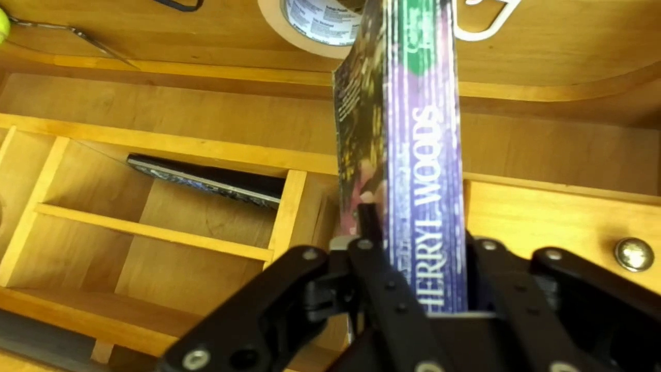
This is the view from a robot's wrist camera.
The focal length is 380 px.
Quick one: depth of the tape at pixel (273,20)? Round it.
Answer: From the viewpoint of this photo, the tape at pixel (273,20) is 32 centimeters away.
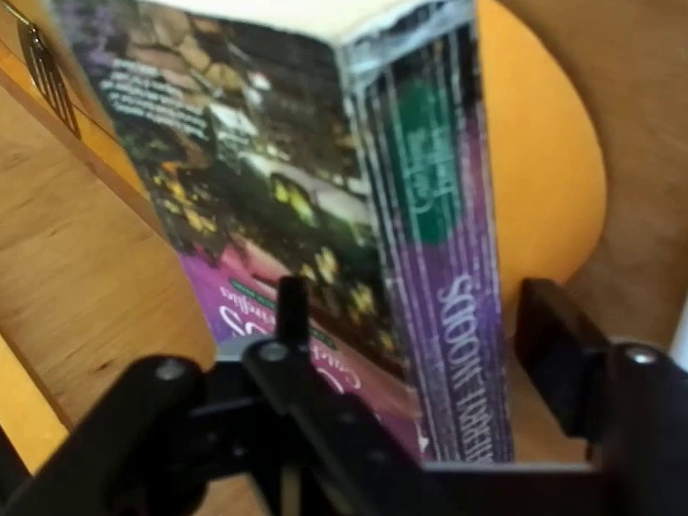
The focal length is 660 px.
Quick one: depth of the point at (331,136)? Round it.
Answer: From the viewpoint of this photo, the point at (331,136) is 11 centimeters away.
